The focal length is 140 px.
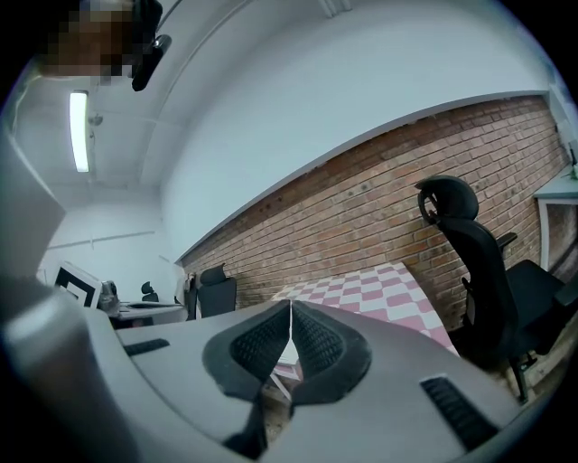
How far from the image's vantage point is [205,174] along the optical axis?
1.184 m

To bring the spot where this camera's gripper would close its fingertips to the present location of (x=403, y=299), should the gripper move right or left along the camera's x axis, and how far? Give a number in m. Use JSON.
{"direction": "right", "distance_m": 0.378}

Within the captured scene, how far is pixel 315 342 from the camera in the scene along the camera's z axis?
0.065m

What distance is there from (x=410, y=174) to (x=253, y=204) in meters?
1.022

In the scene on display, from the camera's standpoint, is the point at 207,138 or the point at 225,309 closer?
the point at 225,309

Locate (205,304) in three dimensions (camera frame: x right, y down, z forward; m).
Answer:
(-0.782, 0.661, 1.058)

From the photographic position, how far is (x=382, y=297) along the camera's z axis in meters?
0.421

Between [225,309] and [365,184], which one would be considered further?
[225,309]

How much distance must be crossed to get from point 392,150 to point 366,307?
787mm

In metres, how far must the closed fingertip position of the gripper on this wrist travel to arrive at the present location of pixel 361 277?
0.695

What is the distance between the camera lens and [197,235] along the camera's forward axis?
1.396 meters

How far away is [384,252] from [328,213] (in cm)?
39.4

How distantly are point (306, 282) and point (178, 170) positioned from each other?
7.357 feet

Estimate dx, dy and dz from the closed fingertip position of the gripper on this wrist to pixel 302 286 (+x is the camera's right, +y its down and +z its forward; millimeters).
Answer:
(91, 303, 764)

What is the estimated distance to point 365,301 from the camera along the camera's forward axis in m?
0.445

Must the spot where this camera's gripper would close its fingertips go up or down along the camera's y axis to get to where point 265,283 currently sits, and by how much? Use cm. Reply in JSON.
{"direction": "down", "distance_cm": 38.8}

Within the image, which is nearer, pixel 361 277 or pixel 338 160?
pixel 361 277

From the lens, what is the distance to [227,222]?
1.279m

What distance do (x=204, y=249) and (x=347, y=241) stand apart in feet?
5.496

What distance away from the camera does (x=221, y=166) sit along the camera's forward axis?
104.5 centimetres

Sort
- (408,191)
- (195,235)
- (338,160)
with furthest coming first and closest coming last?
1. (195,235)
2. (338,160)
3. (408,191)

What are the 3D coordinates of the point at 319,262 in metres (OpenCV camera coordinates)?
(0.188, 0.197, 0.869)

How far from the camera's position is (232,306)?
93.4cm

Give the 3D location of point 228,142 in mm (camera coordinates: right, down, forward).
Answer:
(-528, -764, 979)

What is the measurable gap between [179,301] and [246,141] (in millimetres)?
1823

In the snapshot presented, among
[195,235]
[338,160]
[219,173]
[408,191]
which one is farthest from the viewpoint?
[195,235]

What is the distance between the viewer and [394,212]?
0.625 metres
